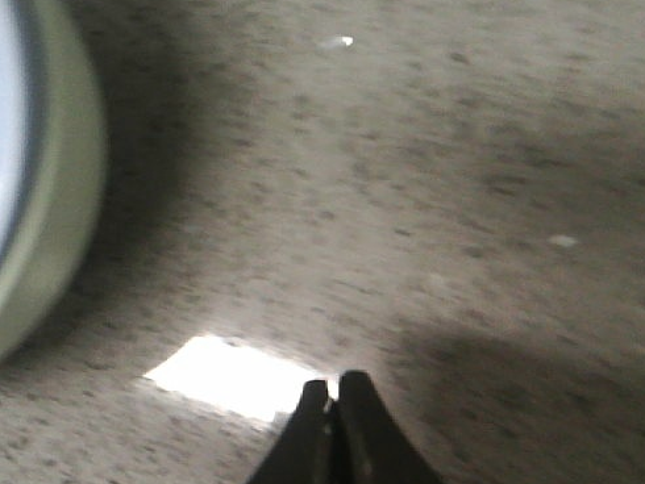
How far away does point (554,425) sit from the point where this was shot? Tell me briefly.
It's roughly 15.3cm from the lens.
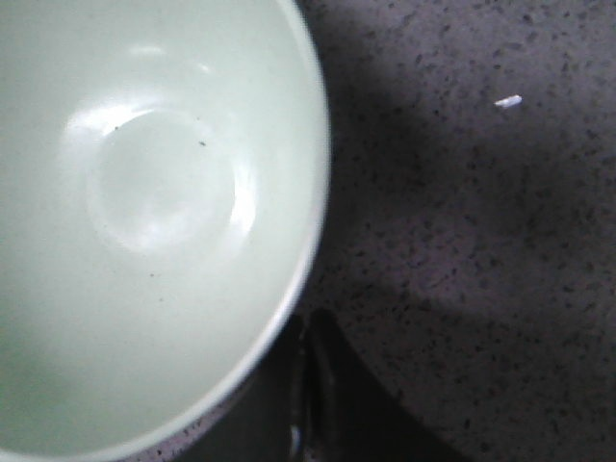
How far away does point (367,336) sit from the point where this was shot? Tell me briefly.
It's roughly 14.4cm from the lens.
